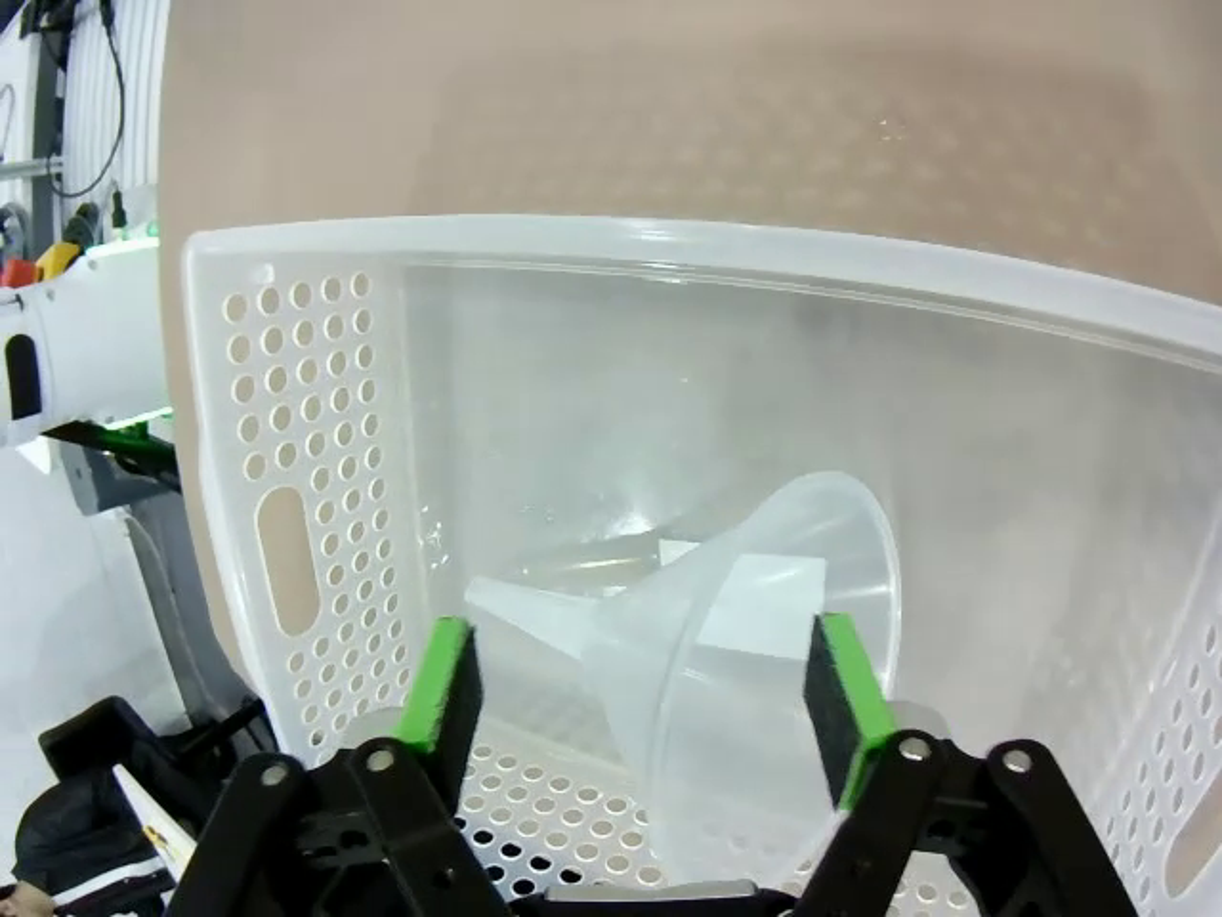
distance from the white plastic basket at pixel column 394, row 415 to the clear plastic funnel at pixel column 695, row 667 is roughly 0.13 metres
